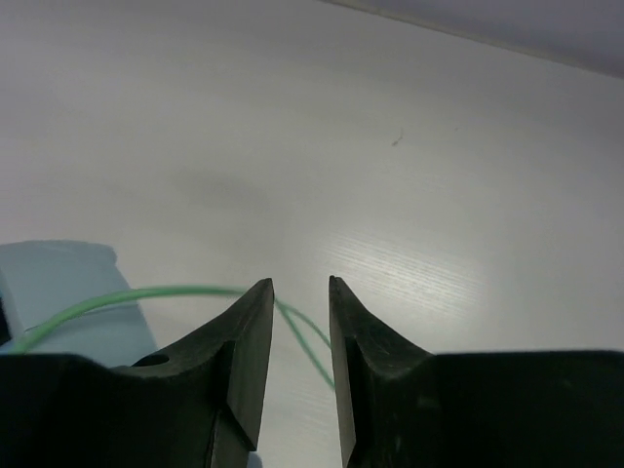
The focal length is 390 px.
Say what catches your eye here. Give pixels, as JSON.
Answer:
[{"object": "thin green cable", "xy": [147, 291]}]

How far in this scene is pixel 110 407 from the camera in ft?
0.13

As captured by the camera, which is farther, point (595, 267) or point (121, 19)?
point (121, 19)

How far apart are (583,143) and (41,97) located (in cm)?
70.5

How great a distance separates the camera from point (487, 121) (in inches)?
19.61

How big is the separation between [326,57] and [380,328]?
0.50 m

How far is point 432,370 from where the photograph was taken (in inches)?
1.29

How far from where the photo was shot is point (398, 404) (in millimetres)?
44

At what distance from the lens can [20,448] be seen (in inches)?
1.15

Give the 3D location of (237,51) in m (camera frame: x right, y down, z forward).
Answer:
(-0.104, -0.252, 0.520)

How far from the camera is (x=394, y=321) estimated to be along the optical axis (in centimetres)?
42.7

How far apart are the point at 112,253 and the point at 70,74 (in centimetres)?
25.9

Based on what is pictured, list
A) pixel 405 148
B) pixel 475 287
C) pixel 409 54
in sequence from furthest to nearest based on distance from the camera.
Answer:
1. pixel 409 54
2. pixel 405 148
3. pixel 475 287

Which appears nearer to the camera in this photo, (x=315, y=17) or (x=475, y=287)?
(x=475, y=287)

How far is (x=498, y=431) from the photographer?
3.0 centimetres

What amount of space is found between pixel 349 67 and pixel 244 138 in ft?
0.57

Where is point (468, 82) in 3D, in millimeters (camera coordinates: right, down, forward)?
(208, -208, 514)

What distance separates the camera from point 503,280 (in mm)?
442
